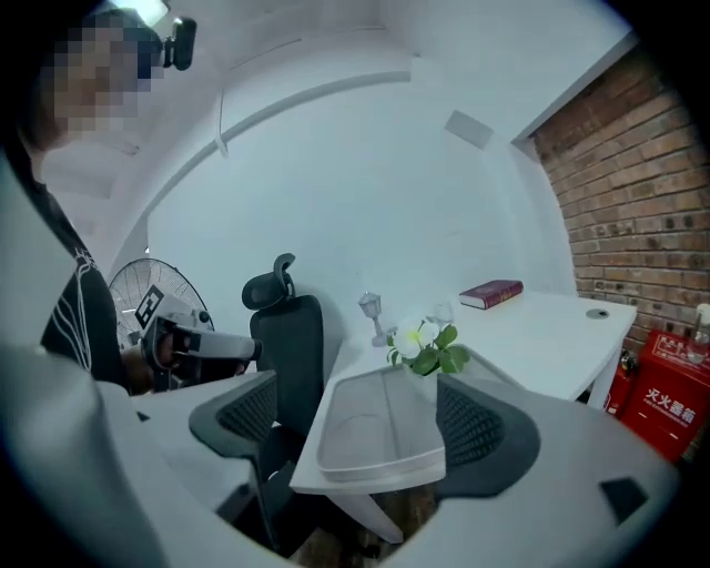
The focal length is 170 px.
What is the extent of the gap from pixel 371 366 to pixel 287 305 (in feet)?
1.076

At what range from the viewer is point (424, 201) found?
67.1 centimetres

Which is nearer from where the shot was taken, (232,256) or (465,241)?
(465,241)

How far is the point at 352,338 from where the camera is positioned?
0.697 meters

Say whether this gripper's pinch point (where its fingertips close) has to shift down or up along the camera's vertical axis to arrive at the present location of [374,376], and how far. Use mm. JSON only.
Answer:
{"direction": "down", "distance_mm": 155}

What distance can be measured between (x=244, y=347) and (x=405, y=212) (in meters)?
0.734

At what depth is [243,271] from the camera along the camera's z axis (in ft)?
2.492

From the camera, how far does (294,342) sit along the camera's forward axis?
0.496 m

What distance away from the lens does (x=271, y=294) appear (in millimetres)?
577

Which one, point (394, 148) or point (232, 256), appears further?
point (232, 256)

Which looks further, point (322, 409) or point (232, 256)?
point (232, 256)

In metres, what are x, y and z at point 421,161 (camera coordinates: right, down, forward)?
(0.311, -0.588, 0.658)

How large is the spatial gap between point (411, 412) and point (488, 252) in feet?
2.530

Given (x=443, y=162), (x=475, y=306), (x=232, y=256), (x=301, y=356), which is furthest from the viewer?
(x=232, y=256)

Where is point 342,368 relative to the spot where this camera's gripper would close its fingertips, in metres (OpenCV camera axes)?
(-0.032, 0.201, 0.373)

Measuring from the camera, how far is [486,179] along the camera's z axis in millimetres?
626

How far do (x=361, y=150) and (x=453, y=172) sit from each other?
45.4 centimetres

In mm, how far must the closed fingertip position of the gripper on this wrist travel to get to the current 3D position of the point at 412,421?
205

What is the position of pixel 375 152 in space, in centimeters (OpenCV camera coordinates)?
(9.7, -63.2, 67.1)

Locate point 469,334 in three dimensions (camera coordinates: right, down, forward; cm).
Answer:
(33.2, 14.2, 42.1)

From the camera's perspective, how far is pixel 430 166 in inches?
25.81

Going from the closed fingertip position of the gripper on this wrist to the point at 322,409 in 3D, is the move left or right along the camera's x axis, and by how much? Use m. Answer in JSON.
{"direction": "left", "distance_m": 0.058}

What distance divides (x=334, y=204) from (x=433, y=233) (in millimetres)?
454

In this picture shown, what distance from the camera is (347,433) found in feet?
0.695

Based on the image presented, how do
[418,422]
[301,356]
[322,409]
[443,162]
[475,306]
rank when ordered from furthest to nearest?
[443,162] → [475,306] → [301,356] → [322,409] → [418,422]

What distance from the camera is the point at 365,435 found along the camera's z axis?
201 mm

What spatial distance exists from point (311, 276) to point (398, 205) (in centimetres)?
49.9
